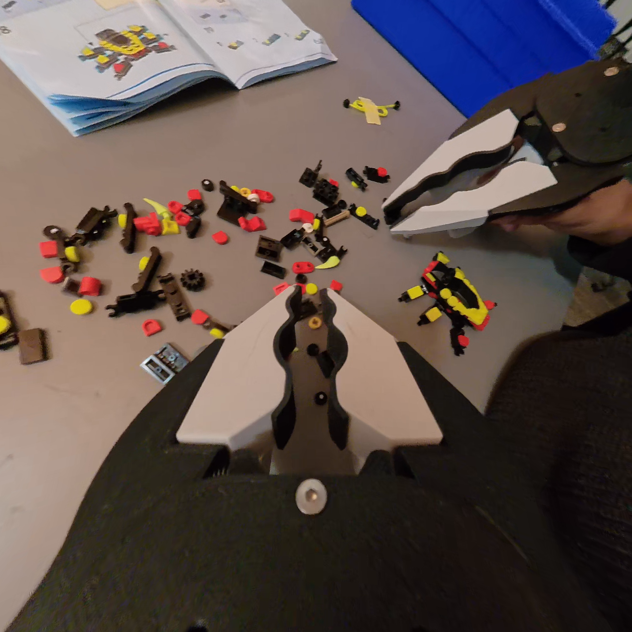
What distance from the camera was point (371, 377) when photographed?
81mm

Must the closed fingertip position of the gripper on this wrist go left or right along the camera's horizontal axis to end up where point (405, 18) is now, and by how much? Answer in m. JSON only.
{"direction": "right", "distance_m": 0.103}

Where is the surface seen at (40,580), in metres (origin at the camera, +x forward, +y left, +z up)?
(0.104, 0.108, -0.104)

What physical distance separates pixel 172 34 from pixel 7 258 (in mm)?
188

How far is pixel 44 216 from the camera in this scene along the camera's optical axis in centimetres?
14.3

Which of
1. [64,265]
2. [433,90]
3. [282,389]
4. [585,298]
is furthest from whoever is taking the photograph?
[585,298]

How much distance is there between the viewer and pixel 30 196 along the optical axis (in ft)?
0.473

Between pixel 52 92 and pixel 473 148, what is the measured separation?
10.63 inches

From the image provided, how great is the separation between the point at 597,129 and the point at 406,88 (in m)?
0.226

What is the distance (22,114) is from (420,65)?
15.62 inches

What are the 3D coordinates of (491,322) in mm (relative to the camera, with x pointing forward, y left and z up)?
(238, -157, -5)

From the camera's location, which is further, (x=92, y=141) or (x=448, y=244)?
(x=448, y=244)

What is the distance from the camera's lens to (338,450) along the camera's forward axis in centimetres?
15.8

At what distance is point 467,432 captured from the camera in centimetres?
6.6

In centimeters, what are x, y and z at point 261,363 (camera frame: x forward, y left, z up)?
(8.5, 1.7, -1.5)

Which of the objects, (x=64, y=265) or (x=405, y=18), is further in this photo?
(x=405, y=18)

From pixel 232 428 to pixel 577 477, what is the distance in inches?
7.82

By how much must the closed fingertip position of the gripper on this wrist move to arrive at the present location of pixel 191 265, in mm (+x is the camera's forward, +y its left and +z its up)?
(10, 76, 17)

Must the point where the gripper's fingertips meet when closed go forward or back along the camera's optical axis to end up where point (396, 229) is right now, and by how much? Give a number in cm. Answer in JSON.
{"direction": "forward", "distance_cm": 5.4}

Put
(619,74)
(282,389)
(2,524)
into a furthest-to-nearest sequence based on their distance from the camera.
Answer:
1. (619,74)
2. (2,524)
3. (282,389)

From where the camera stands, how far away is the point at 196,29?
21.8 centimetres

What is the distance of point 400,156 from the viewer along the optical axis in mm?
268

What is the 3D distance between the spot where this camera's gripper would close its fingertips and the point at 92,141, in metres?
0.169

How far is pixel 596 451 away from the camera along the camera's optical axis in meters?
0.151

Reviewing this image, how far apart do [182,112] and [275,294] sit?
15.5 centimetres

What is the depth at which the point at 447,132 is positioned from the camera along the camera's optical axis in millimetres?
314
